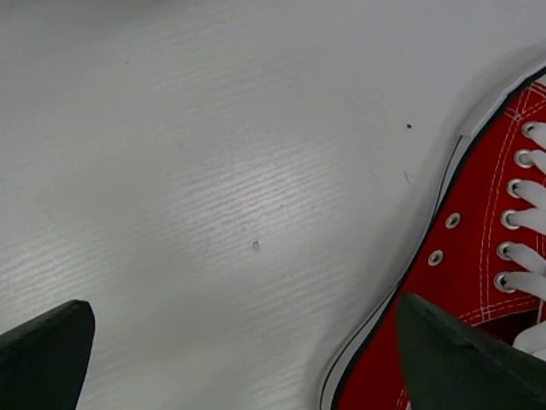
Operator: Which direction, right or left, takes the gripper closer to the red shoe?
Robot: right
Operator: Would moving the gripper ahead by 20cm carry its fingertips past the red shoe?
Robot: yes
